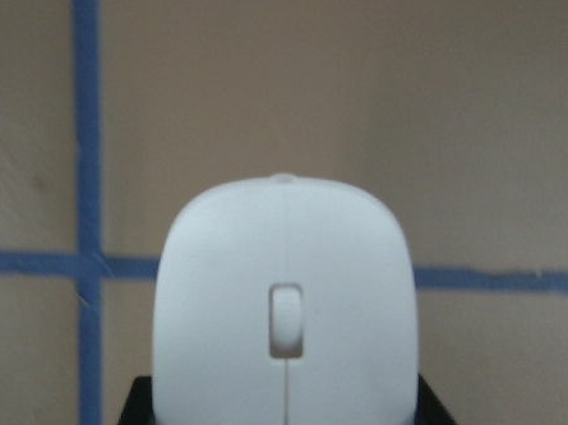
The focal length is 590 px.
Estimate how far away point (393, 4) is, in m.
0.227
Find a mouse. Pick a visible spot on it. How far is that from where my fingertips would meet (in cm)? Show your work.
Where the fingertips would meet: pixel (276, 403), depth ≈ 16.0 cm
Mouse: pixel (285, 308), depth ≈ 13.1 cm
Ahead = object depth - fingertip depth = 13.1 - 16.0 = -2.9 cm
Right of the fingertips ≈ 0.0 cm
Down from the fingertips ≈ -3.2 cm
Total distance = √(ahead² + right² + down²) = √((-2.9)² + 0.0² + (-3.2)²) = 4.3 cm
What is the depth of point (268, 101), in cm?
23.1
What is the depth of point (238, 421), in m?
0.133
